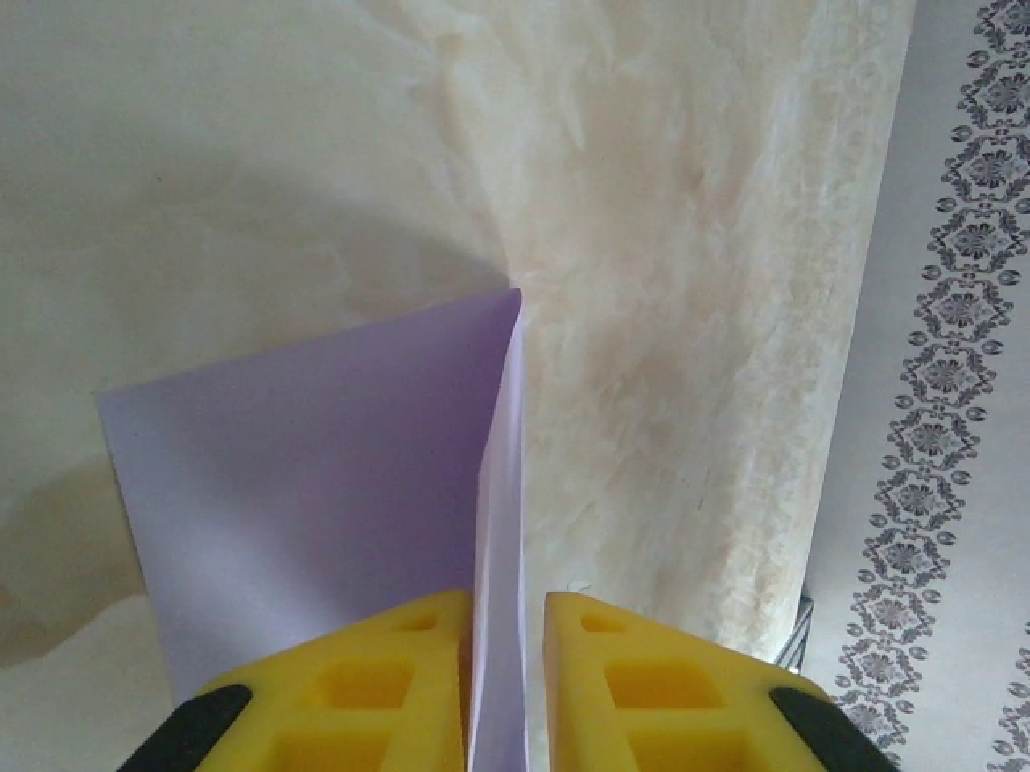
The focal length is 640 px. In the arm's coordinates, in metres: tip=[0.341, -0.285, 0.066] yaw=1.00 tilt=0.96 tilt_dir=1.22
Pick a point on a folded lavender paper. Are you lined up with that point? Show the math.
Folded lavender paper: at (306, 483)
Going straight down, the gripper lands at: (304, 528)
Error right in the image ≈ 0.002 m
Error up in the image ≈ 0.008 m
Image right, in the arm's axes = (cos(yaw), sin(yaw)) = (cos(1.00), sin(1.00)) = (0.540, 0.841)
Image up, in the arm's axes = (-sin(yaw), cos(yaw)) = (-0.841, 0.540)
Move = error right × image right + error up × image up = 0.002 × (0.540, 0.841) + 0.008 × (-0.841, 0.540) = (-0.006, 0.006) m
Target = tip + move = (0.341, -0.285) + (-0.006, 0.006) = (0.335, -0.279) m
Distance to move = √((-0.006)² + 0.006²) = 0.008 m
Lined up (within 0.02 m)? 0.008 < 0.02, so yes
